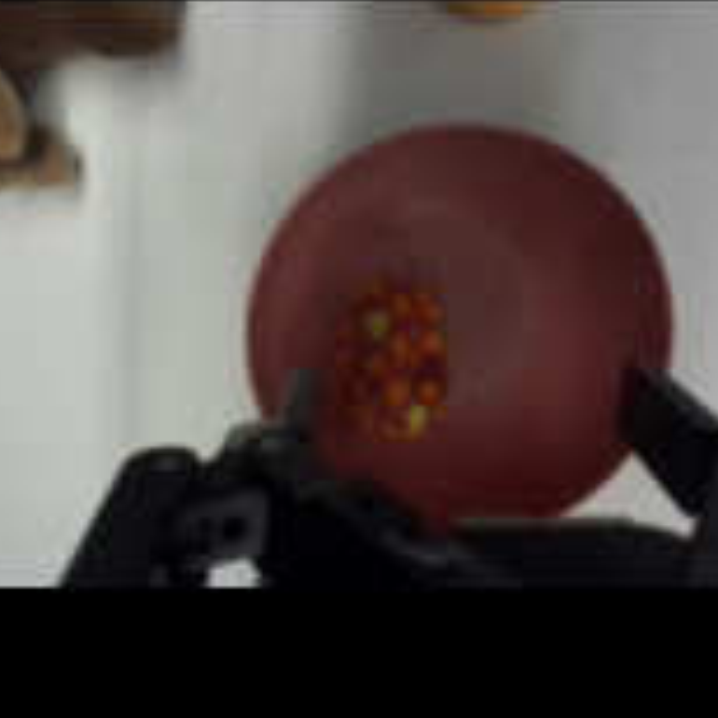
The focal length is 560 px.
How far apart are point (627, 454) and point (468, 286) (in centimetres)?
10.5

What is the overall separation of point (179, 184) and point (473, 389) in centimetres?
18.3

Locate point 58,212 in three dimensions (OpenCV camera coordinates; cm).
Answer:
(-15.2, -7.5, 28.4)

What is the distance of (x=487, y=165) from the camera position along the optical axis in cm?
23.4

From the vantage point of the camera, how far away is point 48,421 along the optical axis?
12.30 inches

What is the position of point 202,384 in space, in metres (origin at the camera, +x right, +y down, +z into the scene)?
(-0.083, 0.013, 0.305)

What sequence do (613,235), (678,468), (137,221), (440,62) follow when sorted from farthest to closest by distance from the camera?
(137,221) > (440,62) > (613,235) > (678,468)

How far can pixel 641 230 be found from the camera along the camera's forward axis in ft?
0.71

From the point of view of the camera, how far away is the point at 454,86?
262 mm

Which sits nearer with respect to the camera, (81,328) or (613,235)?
(613,235)

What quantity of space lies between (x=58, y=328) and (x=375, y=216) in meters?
0.18

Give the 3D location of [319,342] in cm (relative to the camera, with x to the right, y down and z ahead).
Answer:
(-1.9, -0.8, 27.7)

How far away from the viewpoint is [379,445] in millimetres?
290

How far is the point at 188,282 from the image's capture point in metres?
0.29

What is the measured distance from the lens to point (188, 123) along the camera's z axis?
0.888ft

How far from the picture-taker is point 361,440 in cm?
28.6

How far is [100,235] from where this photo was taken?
286 millimetres

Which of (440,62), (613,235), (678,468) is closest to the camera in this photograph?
(678,468)

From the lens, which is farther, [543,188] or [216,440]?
[216,440]

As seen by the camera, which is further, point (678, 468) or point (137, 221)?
point (137, 221)

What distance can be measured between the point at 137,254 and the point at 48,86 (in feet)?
0.30

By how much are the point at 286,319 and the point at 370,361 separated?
4.3 centimetres

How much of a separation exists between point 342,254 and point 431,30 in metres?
0.12
